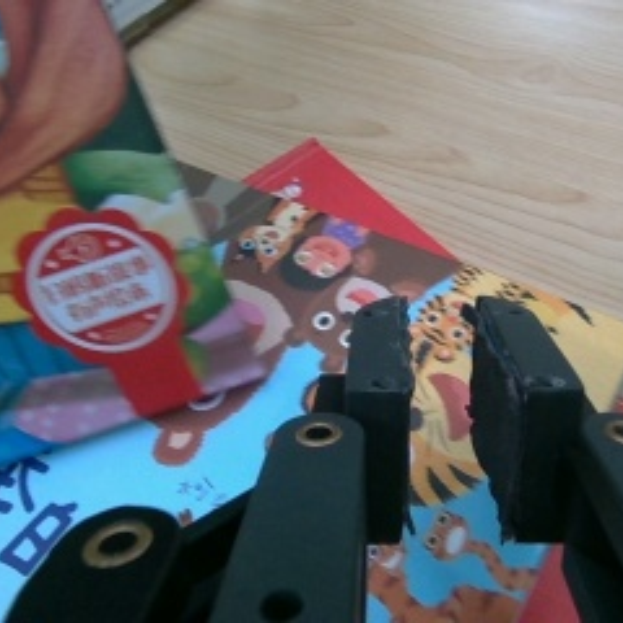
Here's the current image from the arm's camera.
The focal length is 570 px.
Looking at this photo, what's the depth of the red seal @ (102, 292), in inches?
5
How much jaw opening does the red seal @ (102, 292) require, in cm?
4
